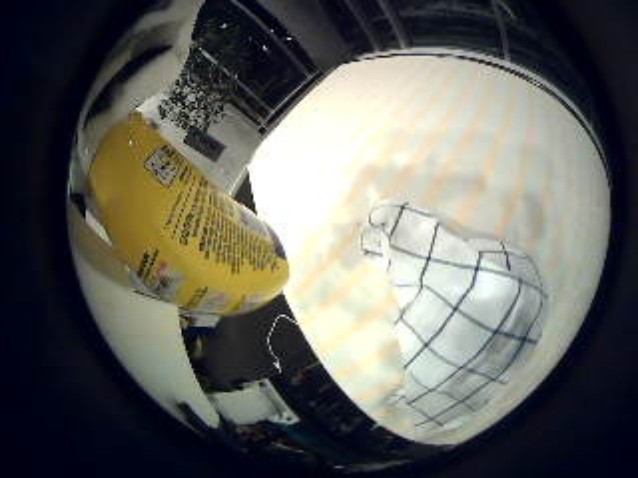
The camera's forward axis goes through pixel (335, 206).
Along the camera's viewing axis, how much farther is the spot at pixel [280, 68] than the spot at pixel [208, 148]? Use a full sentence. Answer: The depth of the spot at pixel [280, 68] exceeds that of the spot at pixel [208, 148] by 72.0cm.
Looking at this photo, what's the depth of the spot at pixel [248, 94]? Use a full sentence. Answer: The spot at pixel [248, 94] has a depth from the camera of 266.2cm.
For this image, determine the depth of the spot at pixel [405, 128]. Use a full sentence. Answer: The spot at pixel [405, 128] has a depth from the camera of 33.5cm.
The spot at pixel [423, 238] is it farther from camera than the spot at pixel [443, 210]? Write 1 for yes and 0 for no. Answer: 0
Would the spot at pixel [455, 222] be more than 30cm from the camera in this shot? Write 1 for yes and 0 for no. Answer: 0
